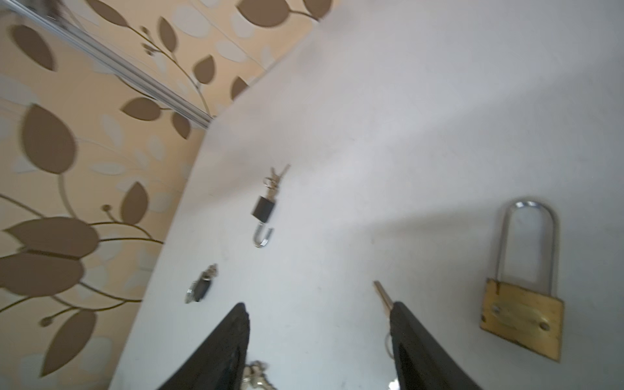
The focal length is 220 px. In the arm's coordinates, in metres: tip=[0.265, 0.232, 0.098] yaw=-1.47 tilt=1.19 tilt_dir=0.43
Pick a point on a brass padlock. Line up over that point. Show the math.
Brass padlock: at (521, 324)
Where the gripper would land: (399, 326)
Error right in the image: about 0.067 m
Error up in the image: about -0.003 m
Image right, in the arm's axes = (cos(yaw), sin(yaw)) = (cos(-1.47), sin(-1.47)) = (0.101, -0.995)
Image up, in the arm's axes = (-sin(yaw), cos(yaw)) = (0.995, 0.101)
Move = error right * image right + error up * image up = 0.067 * (0.101, -0.995) + (-0.003) * (0.995, 0.101) = (0.004, -0.067) m
New position = tip + move = (0.265, 0.232) + (0.004, -0.067) = (0.269, 0.165) m
Distance to move = sqrt(0.004^2 + (-0.067)^2) = 0.067 m
Lined up before moving (within 0.02 m)? 0.067 >= 0.02, so no
